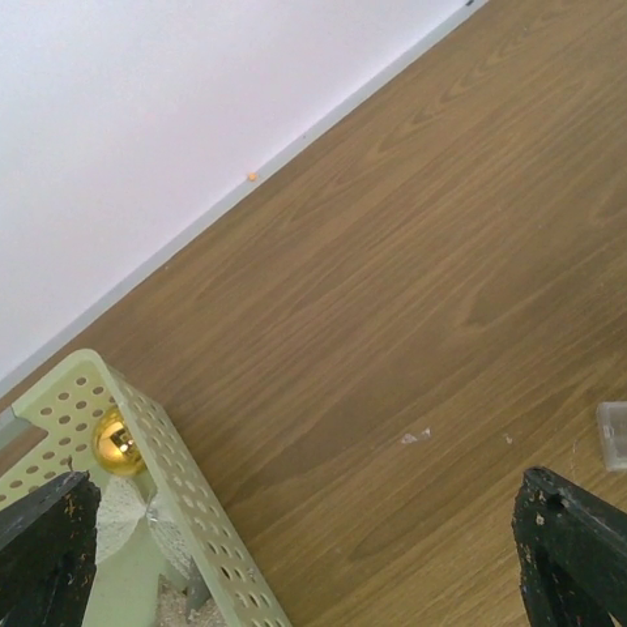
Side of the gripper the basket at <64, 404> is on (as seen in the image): left
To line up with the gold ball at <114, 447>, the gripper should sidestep left.
